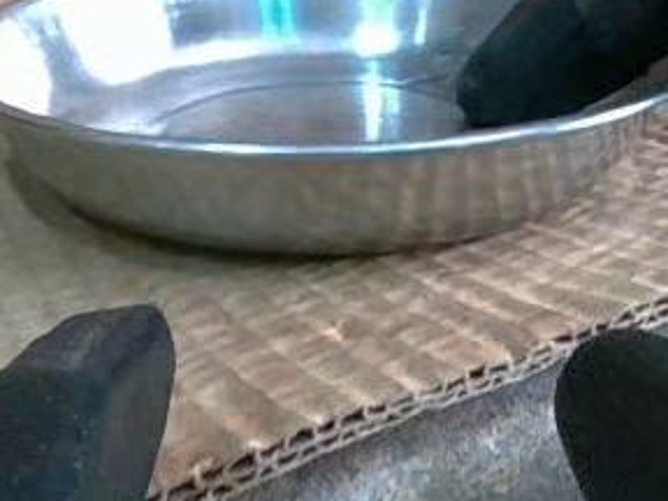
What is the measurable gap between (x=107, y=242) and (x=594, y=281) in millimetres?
90

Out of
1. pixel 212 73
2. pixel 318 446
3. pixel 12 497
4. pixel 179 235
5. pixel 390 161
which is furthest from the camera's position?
pixel 212 73

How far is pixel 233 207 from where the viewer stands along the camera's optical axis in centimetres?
15.5

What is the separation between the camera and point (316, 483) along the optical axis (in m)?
0.125

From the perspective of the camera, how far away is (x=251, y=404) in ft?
0.419

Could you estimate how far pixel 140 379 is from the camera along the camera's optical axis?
0.325 feet

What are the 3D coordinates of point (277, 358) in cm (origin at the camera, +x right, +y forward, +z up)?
(-0.8, 14.0, -1.6)

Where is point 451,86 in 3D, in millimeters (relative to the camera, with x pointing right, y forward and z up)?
(32, 257, 44)

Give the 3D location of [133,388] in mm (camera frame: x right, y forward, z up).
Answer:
(-20, 95, -14)

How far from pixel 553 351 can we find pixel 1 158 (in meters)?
0.143

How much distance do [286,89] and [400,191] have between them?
12.0cm

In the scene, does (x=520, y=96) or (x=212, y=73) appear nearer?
(x=520, y=96)

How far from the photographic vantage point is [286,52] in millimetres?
277

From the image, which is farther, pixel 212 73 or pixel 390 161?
pixel 212 73

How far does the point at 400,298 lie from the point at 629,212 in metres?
0.056

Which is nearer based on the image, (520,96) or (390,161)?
(390,161)

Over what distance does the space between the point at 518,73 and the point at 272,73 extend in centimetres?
7.9

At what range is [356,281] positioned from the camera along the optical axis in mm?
163

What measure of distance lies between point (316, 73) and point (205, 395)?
15.9 cm

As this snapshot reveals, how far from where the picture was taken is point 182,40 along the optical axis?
269 mm

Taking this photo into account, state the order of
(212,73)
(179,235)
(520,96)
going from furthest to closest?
(212,73) > (520,96) > (179,235)

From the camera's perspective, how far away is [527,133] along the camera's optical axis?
0.496 ft

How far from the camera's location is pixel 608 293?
156 mm
